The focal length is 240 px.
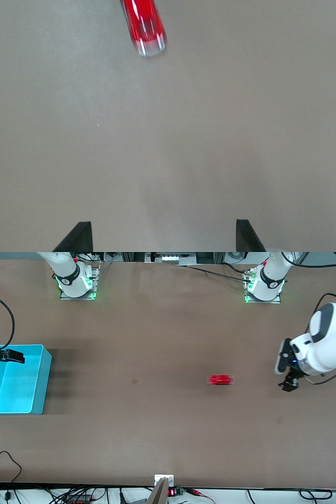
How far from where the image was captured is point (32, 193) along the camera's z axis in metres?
0.358

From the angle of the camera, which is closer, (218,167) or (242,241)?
(242,241)

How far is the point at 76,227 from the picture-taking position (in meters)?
0.142

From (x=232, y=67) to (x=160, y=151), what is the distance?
0.168m

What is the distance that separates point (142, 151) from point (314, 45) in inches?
12.47

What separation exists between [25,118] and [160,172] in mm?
209

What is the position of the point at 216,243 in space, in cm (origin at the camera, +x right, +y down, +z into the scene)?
(7.5, 18.3, 36.9)

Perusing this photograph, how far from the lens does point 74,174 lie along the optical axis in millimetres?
360

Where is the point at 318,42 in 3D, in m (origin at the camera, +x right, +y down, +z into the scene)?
(0.239, -0.132, 0.375)

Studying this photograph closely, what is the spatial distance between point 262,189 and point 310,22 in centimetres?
27.4

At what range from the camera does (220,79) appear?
0.368 metres

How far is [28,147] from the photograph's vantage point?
35.7 centimetres

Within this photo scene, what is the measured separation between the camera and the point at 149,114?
0.364m

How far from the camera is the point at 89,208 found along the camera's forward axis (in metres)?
0.361

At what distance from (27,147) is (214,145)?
0.893 ft

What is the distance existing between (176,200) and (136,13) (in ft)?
0.889

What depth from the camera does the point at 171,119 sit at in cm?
36.5

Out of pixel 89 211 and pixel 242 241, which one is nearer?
pixel 242 241

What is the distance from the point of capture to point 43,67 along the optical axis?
0.358 m

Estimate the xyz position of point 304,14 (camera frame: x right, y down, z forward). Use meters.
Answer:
(0.215, -0.176, 0.374)
